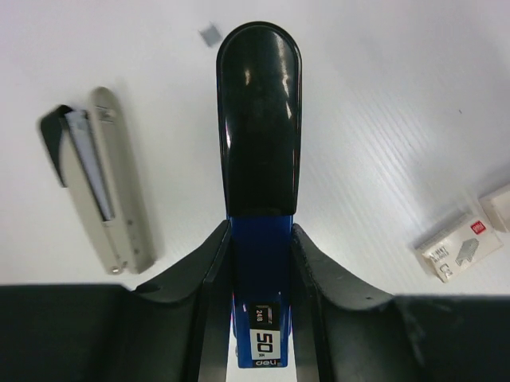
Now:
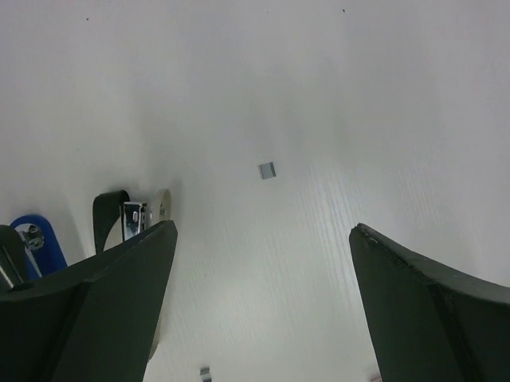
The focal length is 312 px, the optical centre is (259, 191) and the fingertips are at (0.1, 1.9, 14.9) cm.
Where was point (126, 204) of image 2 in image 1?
[66, 116]
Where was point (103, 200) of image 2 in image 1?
[43, 120]
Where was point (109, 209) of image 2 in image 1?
[53, 129]
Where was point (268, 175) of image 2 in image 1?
[213, 41]
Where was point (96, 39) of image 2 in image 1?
out of view
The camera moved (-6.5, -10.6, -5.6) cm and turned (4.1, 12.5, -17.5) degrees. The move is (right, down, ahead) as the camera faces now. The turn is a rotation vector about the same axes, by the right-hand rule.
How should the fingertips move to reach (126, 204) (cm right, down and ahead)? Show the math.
Match in image 1: (66, 116)
Lens distortion: small
With the camera's turn undone = (66, 116) rotated by (-4.1, -12.5, 17.5) degrees = (-2, 55)
Shift in y = 55 - 204 = -149 px
Pixels from centre = 55 - 191 = -136 px
Depth = (focal length × move down - pixels from centre × move ahead) / shift = (312 × (-10.6) - (-136) × (-5.6)) / (-149) = (-3307.2 - 761.6) / (-149) = -4068.8 / (-149) = 27.3 cm
Right of the camera = (x - centre x) × depth / focal length = (126 - 259) × 27.3 / 312 = -11.6 cm
Down from the camera = (y - centre y) × depth / focal length = (204 - 191) × 27.3 / 312 = 1.1 cm
Offset = (right, down, depth) - fingertips = (-11.6, 1.1, 27.3) - (0.1, 1.9, 14.9) = (-11.7, -0.8, 12.4) cm
Between the fingers? no
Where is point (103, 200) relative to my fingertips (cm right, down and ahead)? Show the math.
Match in image 1: (43, 120)
Lens distortion: small
With the camera's turn undone = (43, 120) rotated by (-4.1, -12.5, 17.5) degrees = (-33, 49)
Shift in y = 49 - 200 = -151 px
Pixels from centre = 49 - 191 = -142 px
Depth = (focal length × move down - pixels from centre × move ahead) / shift = (312 × (-10.6) - (-142) × (-5.6)) / (-151) = (-3307.2 - 795.2) / (-151) = -4102.4 / (-151) = 27.2 cm
Right of the camera = (x - centre x) × depth / focal length = (103 - 259) × 27.2 / 312 = -13.6 cm
Down from the camera = (y - centre y) × depth / focal length = (200 - 191) × 27.2 / 312 = 0.8 cm
Offset = (right, down, depth) - fingertips = (-13.6, 0.8, 27.2) - (0.1, 1.9, 14.9) = (-13.7, -1.1, 12.3) cm
Between the fingers? no
